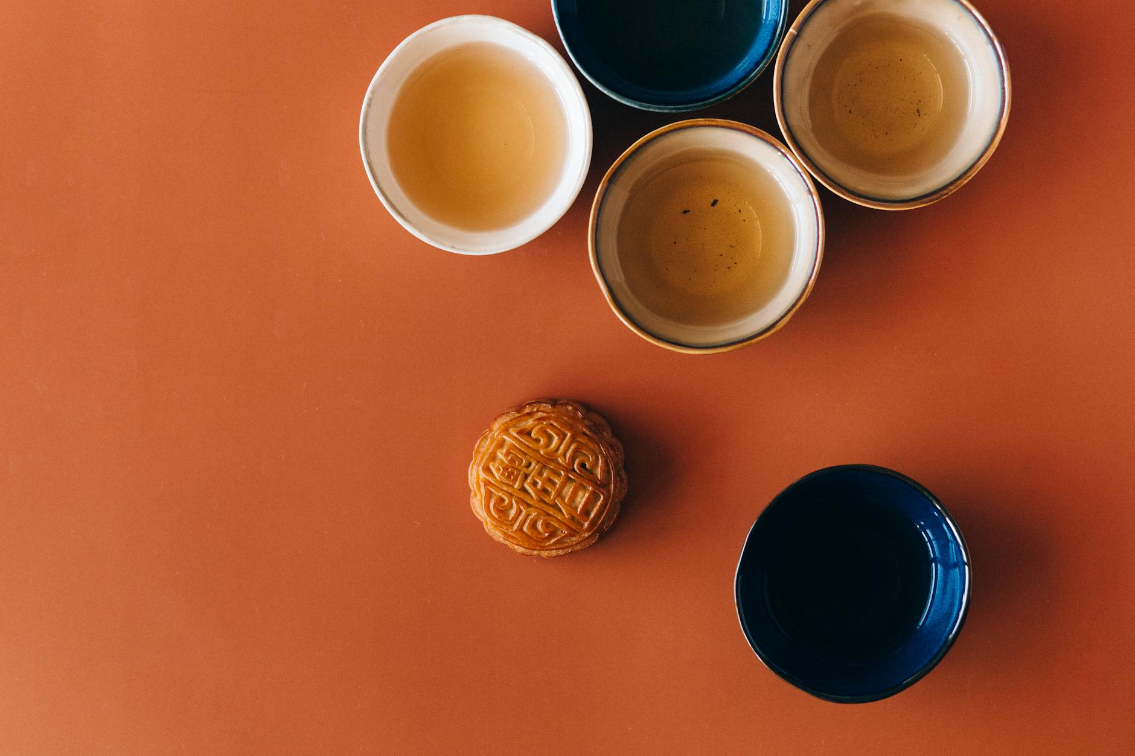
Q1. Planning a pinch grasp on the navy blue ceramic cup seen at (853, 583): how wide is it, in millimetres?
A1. 74 millimetres.

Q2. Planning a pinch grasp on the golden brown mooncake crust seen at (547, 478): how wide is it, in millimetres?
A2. 53 millimetres.

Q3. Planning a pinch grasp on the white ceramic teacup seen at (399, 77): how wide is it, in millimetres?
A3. 74 millimetres.

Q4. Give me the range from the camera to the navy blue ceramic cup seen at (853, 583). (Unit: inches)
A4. 11.7 inches.

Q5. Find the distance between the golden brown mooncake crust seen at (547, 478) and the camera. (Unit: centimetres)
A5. 30.2 centimetres.

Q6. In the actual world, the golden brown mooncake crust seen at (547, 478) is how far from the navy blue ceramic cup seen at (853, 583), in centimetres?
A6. 10.3 centimetres.

